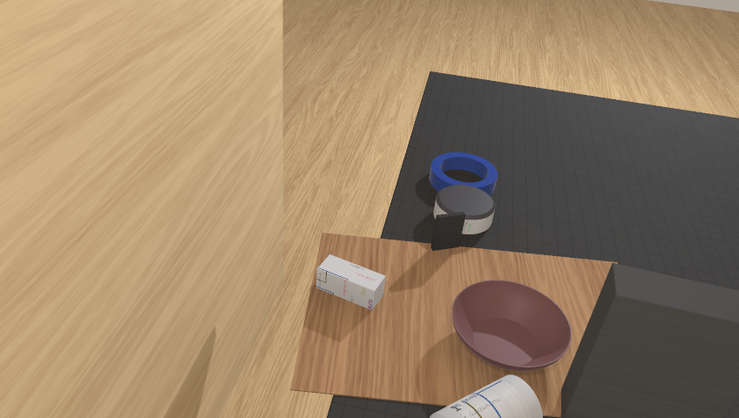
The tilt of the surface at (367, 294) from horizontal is 90 deg.
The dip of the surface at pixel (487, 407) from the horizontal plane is 2 deg.
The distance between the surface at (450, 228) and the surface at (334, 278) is 18.2cm.
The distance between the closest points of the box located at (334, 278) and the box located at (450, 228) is 11.4cm.
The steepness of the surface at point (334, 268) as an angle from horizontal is 1 deg.
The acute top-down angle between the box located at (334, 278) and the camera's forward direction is 67 deg.
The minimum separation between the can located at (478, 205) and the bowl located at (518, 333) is 13.2cm.
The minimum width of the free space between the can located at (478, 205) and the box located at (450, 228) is 2.2cm.
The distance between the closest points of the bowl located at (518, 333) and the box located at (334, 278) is 8.7cm.
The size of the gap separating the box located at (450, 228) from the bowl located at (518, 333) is 10.6cm.
